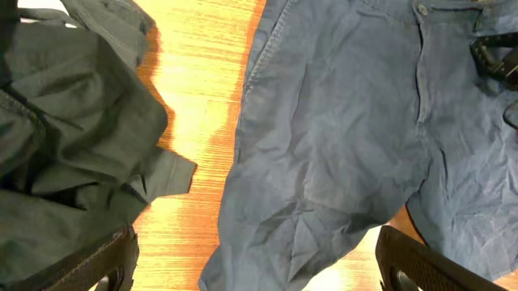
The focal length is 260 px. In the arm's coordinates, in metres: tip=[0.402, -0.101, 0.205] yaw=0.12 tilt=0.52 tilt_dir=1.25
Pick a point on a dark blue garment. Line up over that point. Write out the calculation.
Dark blue garment: pixel (373, 128)
Spot straight below the gripper: (213, 177)
Gap right in the picture ~ 0.206 m
Gap up in the picture ~ 0.062 m
Picture right, in the arm's axes = (cos(yaw), sin(yaw)) = (cos(0.12), sin(0.12)) = (0.993, 0.120)
Picture up, in the arm's axes = (-sin(yaw), cos(yaw)) = (-0.120, 0.993)
Move = gap right * picture right + gap up * picture up = 0.206 * (0.993, 0.120) + 0.062 * (-0.120, 0.993) = (0.197, 0.086) m
Goal = tip + move = (0.402, -0.101) + (0.197, 0.086) = (0.599, -0.015) m
Length of the move = sqrt(0.197**2 + 0.086**2) = 0.215 m
Lined up before the move (within 0.02 m)? 0.215 >= 0.02, so no
